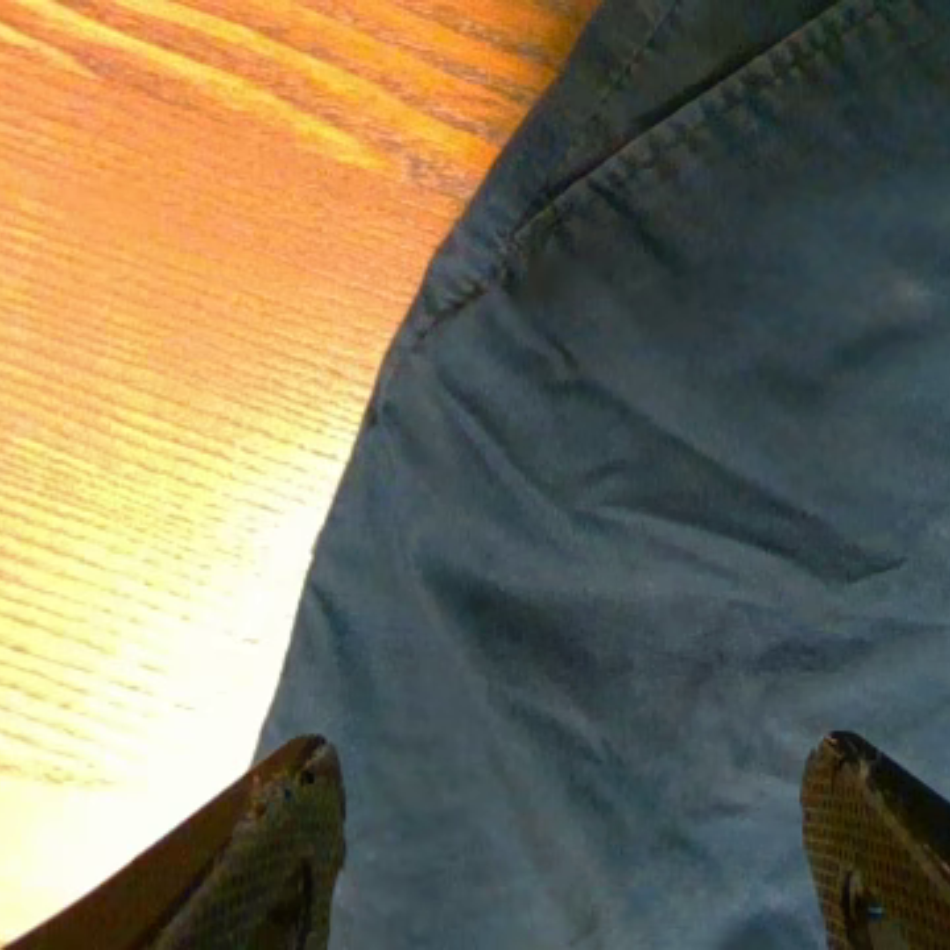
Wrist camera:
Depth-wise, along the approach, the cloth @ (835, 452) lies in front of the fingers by 13.6 centimeters.
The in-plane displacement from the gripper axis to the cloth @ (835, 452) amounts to 6.9 centimeters right and 2.2 centimeters down.
